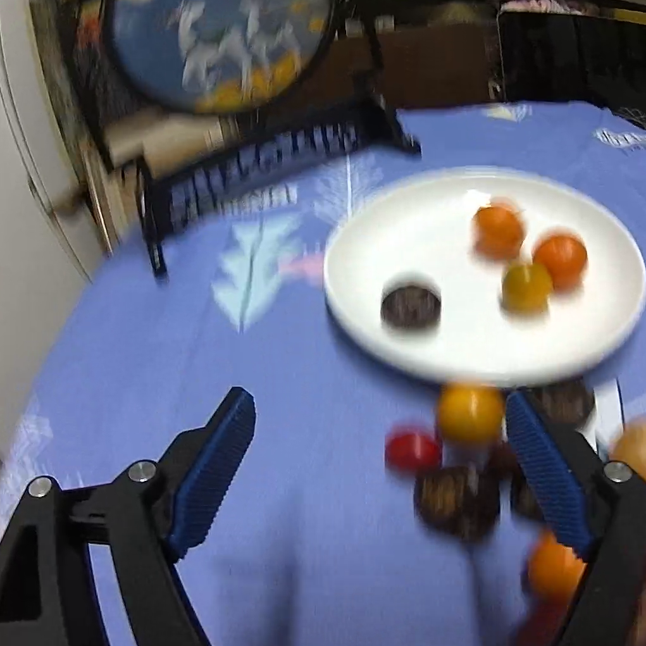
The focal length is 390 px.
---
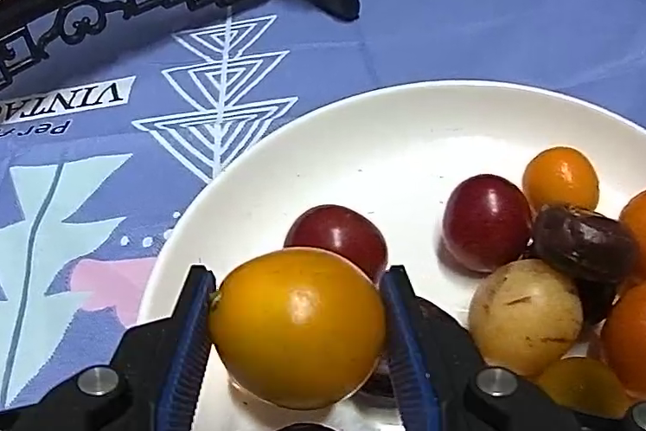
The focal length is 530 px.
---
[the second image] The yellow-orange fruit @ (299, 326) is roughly 3.6 cm across.
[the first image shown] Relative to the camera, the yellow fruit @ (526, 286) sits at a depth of 25.0 cm.
